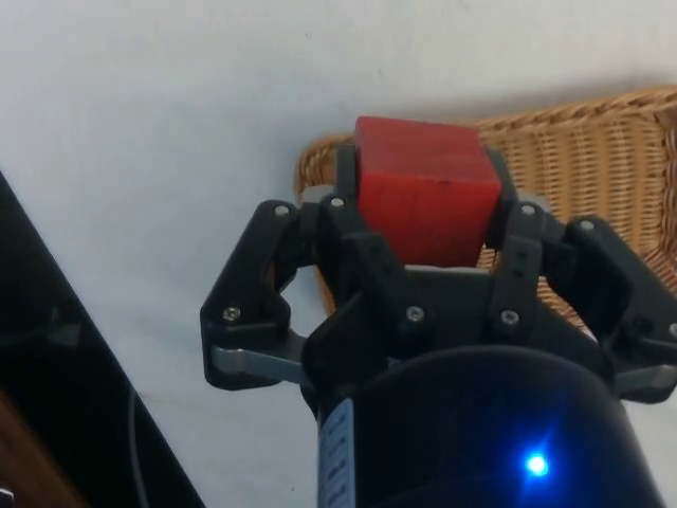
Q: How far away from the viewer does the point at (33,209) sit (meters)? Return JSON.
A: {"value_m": 0.571}
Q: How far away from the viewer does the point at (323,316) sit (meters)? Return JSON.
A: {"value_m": 0.610}
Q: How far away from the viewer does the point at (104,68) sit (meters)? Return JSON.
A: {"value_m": 0.486}
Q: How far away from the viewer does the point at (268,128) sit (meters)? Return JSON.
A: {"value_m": 0.501}
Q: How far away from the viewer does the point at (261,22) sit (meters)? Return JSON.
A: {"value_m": 0.454}
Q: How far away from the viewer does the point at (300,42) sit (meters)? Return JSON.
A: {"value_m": 0.459}
